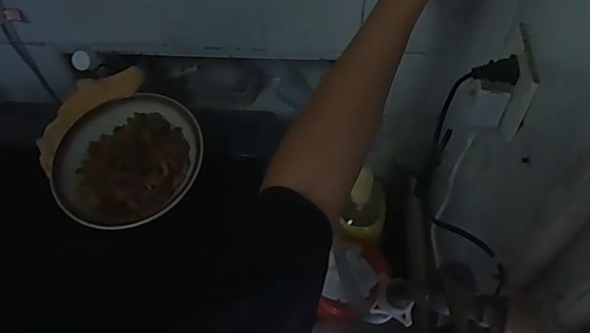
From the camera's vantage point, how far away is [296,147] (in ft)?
1.313

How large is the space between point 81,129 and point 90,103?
0.223ft

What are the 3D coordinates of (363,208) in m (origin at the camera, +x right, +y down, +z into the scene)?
(0.114, 0.070, 0.802)

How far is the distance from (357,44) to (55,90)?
0.675 meters

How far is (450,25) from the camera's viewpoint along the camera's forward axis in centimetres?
69.1

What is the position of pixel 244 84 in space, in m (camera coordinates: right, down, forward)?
(-0.094, -0.153, 0.902)

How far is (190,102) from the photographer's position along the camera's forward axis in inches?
36.04

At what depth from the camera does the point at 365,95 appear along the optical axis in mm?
414

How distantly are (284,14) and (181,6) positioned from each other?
0.155m

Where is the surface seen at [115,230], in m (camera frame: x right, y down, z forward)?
(-0.240, 0.085, 0.644)

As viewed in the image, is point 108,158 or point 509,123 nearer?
point 509,123

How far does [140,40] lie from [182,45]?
0.250 ft

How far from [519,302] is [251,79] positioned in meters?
0.668

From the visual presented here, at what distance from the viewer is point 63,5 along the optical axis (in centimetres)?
78.4

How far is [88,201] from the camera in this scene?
0.658m

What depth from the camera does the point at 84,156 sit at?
714 mm

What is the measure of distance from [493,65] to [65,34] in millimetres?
682

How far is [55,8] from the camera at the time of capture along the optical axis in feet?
2.559

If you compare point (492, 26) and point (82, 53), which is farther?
point (82, 53)

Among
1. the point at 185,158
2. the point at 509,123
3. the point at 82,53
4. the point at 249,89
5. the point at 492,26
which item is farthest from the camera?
the point at 249,89

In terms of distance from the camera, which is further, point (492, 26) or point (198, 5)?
point (198, 5)

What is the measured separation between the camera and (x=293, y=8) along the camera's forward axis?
702 millimetres

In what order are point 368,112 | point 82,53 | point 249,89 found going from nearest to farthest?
point 368,112
point 82,53
point 249,89
